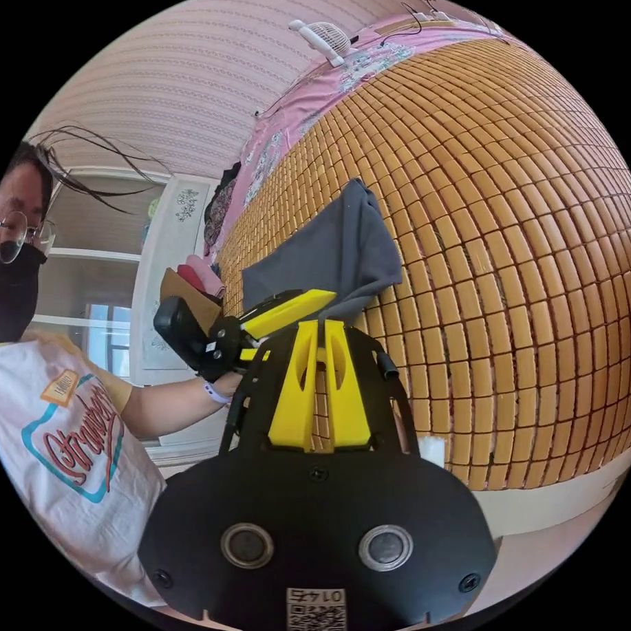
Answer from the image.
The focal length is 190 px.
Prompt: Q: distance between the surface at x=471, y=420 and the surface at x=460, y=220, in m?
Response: Just about 0.198 meters.

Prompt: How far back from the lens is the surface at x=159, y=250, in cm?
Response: I'd say 107.1 centimeters.

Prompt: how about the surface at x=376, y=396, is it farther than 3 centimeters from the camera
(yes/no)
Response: Yes

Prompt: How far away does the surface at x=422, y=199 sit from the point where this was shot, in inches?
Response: Its depth is about 7.2 inches.

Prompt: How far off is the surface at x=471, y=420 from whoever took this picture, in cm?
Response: The camera is 13.0 centimeters from the surface at x=471, y=420.

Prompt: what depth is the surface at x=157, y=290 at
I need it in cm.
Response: Close to 104.2 centimeters.

